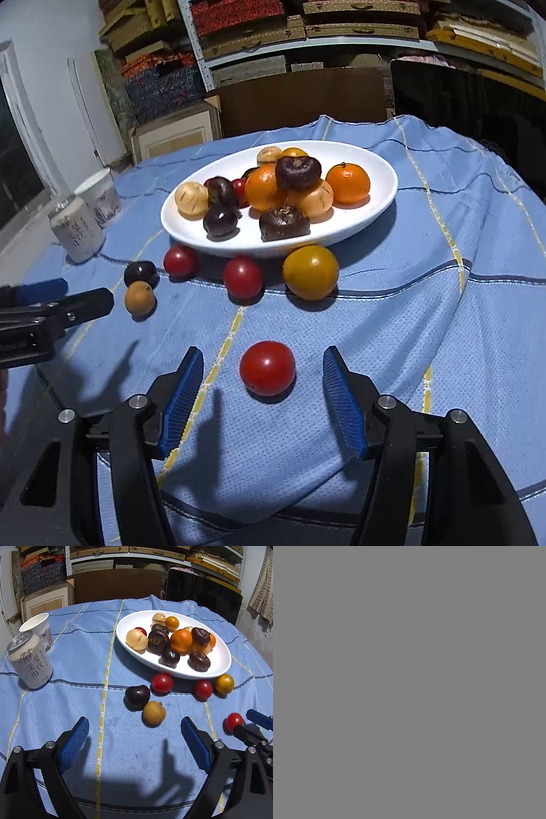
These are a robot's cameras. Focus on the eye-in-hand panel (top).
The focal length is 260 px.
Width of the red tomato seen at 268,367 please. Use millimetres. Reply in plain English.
Looks like 30 millimetres.
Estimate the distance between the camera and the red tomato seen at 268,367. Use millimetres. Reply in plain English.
125 millimetres or so.
